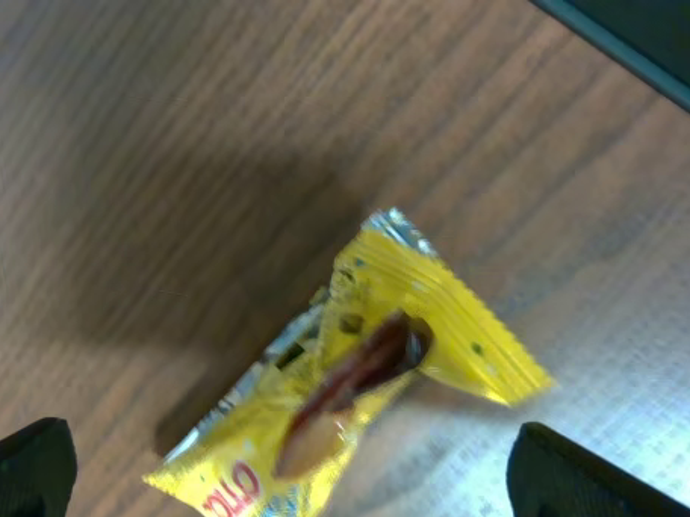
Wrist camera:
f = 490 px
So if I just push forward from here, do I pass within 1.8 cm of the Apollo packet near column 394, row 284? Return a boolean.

false

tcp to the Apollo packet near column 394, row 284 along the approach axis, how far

2.7 cm forward.

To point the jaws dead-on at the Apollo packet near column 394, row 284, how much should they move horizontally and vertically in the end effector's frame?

2.5 cm right, 2.1 cm up.

